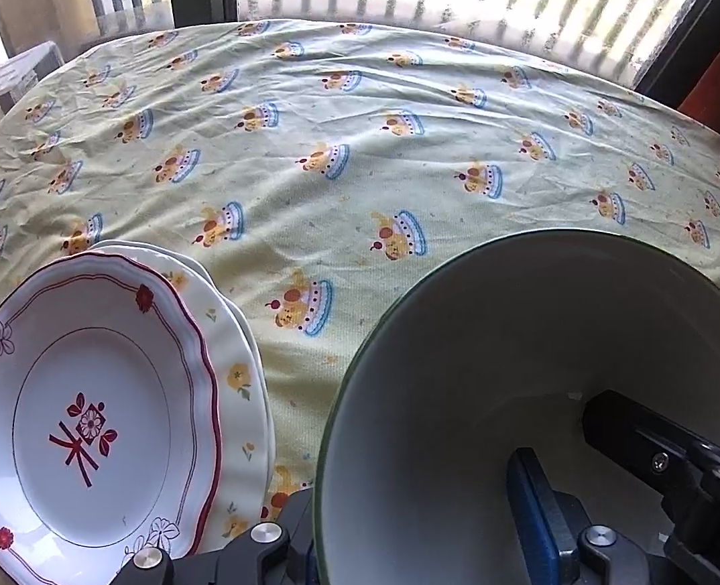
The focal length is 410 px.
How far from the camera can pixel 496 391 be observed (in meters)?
0.116

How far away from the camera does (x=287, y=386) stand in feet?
0.703

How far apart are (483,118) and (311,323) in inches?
9.39

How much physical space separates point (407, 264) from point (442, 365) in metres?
0.158

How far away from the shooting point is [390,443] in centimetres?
9.1

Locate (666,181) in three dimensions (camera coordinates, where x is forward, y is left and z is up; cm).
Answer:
(33.2, -30.7, 13.0)

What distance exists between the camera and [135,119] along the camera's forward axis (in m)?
0.310

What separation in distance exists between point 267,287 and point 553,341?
172mm

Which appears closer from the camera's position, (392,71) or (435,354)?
(435,354)

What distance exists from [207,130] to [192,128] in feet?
0.052

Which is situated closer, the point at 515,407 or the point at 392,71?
the point at 515,407

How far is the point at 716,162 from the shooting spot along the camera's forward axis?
0.373m

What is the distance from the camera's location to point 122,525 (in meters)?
0.153

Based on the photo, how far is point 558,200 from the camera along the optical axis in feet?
0.965

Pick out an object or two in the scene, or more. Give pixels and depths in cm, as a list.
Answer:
- red-trimmed white plate (88, 430): 17.3 cm
- flowered plate (242, 376): 17.5 cm
- yellow cloth (363, 162): 29.3 cm

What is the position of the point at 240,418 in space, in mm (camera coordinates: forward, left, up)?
(166, 53, -52)

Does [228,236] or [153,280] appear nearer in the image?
[153,280]

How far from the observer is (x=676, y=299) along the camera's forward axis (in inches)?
3.59
